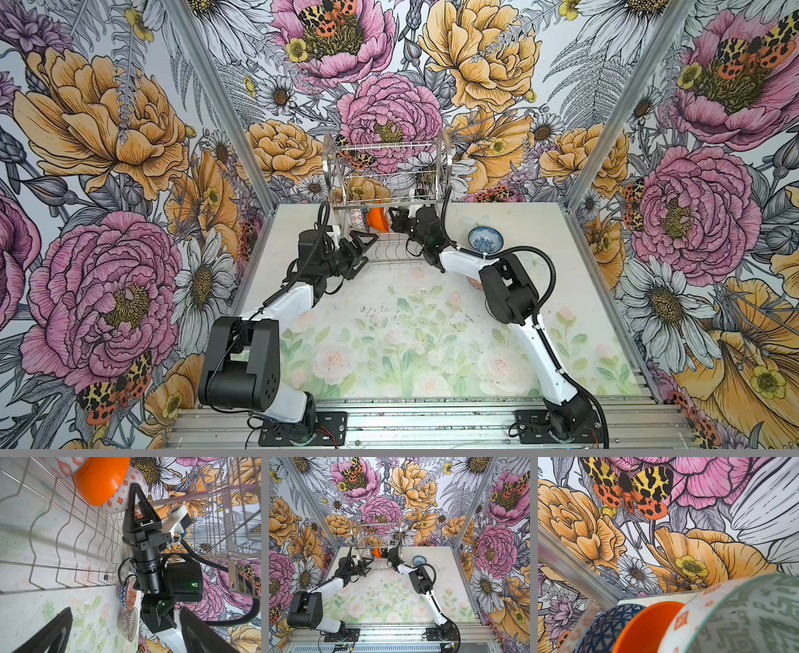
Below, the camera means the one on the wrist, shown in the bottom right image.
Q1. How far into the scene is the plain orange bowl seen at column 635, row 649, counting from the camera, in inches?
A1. 5.0 in

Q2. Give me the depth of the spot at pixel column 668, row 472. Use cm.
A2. 23.5 cm

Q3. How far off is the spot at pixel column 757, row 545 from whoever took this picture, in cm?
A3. 25.3 cm

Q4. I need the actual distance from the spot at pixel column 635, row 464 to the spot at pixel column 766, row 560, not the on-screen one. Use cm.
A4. 22.2 cm

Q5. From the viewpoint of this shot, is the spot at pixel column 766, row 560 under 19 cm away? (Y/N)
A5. N

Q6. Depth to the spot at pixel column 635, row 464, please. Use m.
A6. 0.247 m

